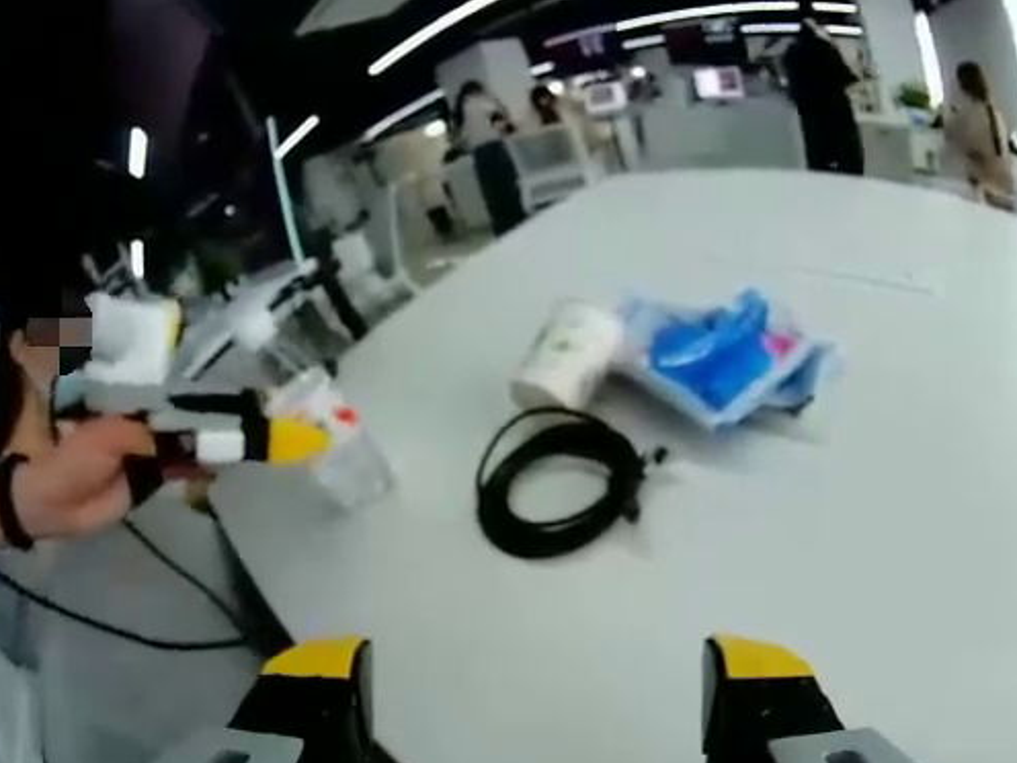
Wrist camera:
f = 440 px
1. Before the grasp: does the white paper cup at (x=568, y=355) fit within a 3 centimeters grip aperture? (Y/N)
N
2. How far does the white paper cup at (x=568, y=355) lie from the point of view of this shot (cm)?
29.6 centimeters
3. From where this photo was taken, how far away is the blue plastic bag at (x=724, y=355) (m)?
0.277 meters
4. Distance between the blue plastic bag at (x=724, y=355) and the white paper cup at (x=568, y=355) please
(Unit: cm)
11.1 centimeters
